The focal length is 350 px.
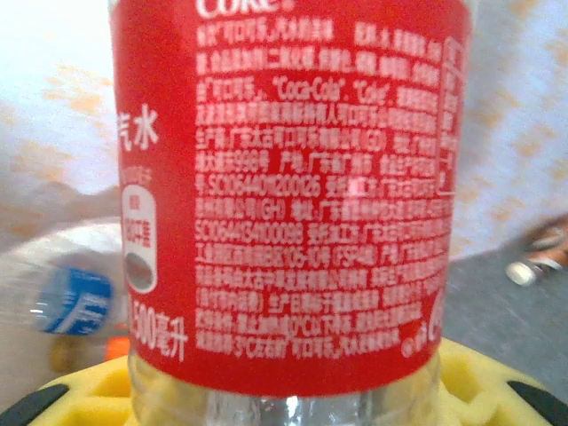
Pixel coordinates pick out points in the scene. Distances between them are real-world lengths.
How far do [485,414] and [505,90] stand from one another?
0.446m

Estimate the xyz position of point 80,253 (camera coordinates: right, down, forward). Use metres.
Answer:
(-0.207, 0.041, 0.360)

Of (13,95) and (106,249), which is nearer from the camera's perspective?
(13,95)

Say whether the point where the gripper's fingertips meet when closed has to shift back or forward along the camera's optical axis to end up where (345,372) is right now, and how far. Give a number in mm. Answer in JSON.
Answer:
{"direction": "back", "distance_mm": 40}

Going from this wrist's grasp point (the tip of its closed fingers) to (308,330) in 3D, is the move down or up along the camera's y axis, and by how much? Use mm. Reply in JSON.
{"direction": "up", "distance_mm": 17}

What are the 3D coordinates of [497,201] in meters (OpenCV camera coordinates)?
(0.328, -0.019, 0.522)

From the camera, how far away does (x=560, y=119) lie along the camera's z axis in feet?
1.442

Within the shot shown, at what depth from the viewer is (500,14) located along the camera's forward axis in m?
0.338

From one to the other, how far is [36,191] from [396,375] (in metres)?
0.428

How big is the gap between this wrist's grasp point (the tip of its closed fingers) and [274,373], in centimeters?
4.3

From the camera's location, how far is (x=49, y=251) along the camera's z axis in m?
0.348

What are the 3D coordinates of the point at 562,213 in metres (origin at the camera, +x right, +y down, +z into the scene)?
(0.466, -0.001, 0.571)

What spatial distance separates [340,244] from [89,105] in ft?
1.146

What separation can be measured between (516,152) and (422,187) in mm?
506

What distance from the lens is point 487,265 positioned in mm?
581

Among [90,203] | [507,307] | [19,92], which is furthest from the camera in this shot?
[507,307]

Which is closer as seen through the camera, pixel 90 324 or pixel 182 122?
pixel 182 122

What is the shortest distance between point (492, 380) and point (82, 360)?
44.7 centimetres

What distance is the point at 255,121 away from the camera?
1.96 inches

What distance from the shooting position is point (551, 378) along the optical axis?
0.450 meters

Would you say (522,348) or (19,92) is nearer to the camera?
(19,92)

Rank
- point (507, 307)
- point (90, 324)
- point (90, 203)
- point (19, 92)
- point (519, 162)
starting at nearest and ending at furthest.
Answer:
point (19, 92)
point (90, 324)
point (90, 203)
point (519, 162)
point (507, 307)

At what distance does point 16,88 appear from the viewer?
30.5cm

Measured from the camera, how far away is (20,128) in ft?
1.078

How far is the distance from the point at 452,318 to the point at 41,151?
577 mm

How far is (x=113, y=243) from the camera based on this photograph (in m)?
0.354

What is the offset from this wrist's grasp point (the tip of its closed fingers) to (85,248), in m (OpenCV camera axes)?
(-0.201, 0.001, 0.264)
